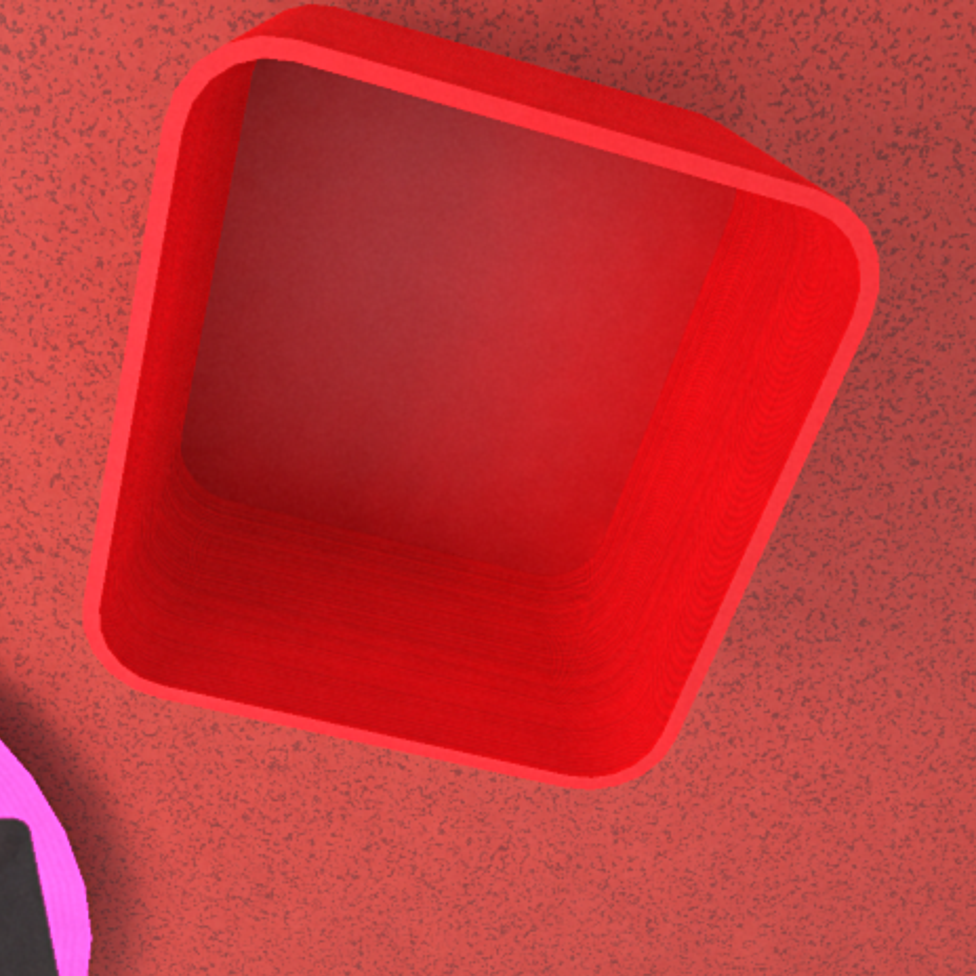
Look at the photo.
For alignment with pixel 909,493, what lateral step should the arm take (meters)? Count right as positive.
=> +0.119
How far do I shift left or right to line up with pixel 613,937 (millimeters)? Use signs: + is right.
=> +53
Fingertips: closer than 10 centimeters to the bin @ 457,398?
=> No
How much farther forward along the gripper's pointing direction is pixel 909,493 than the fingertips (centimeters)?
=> 19.4
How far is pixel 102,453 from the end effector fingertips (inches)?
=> 8.6
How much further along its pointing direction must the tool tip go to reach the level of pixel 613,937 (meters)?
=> 0.202
